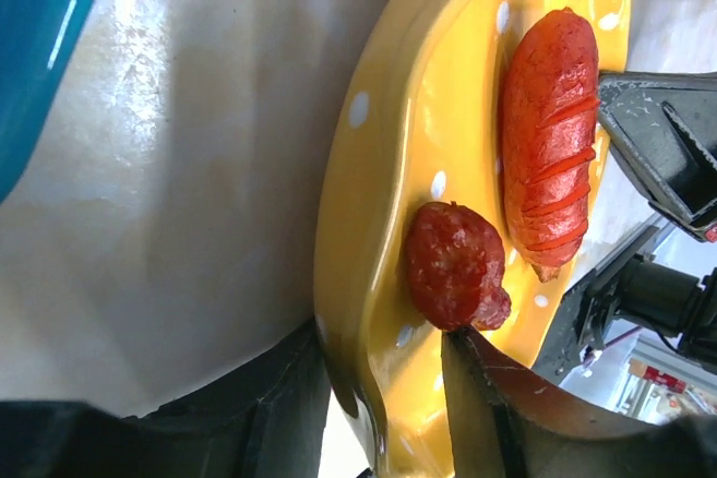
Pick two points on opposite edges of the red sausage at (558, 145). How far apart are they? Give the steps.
Actual size ≈ 2.7 cm
Edge pixels: (502, 145), (592, 145)
Apparent size = 592 − 502 = 90 px
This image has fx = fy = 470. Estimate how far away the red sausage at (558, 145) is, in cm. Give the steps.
Distance = focal length × actual size / apparent size = 470 × 2.7 / 90 = 14.1 cm
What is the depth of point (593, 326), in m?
0.430
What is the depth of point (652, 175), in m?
0.218
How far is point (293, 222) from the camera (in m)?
0.125
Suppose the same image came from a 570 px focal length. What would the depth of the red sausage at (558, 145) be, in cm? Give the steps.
Distance = focal length × actual size / apparent size = 570 × 2.7 / 90 = 17.1 cm
